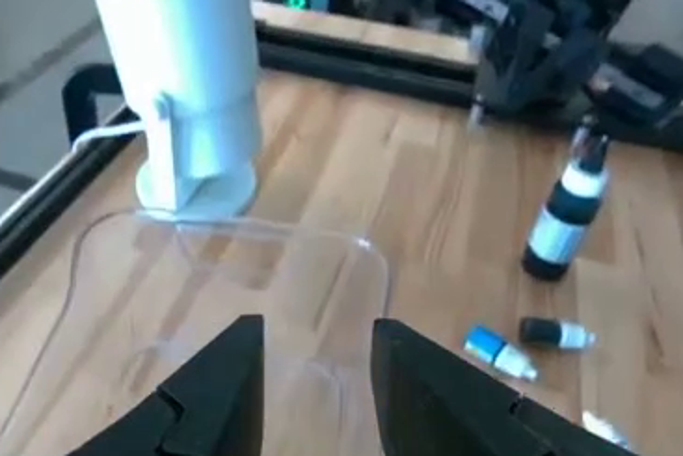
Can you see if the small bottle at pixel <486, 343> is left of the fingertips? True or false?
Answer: False.
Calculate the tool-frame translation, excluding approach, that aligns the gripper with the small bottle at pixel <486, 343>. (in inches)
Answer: 5.1 in right, 5.7 in down.
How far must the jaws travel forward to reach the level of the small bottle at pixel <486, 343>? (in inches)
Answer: 10.2 in.
